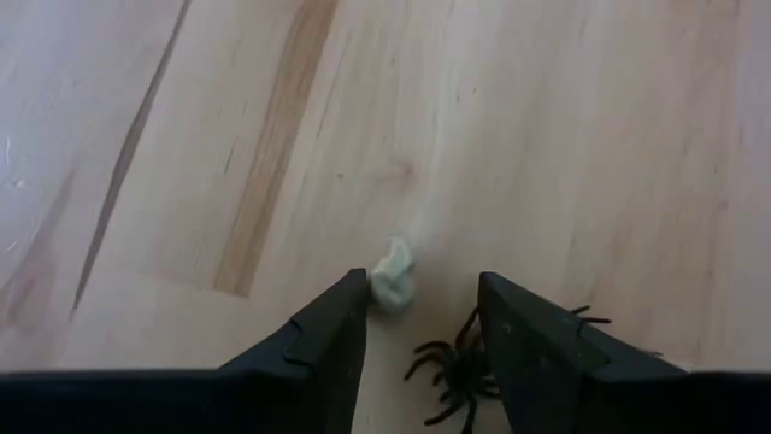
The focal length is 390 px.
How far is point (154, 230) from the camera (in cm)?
10.9
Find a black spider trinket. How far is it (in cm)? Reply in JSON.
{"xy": [464, 369], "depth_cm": 11.0}
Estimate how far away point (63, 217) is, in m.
0.108
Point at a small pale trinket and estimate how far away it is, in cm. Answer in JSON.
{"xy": [394, 271], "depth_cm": 11.3}
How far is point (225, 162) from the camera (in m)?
0.114
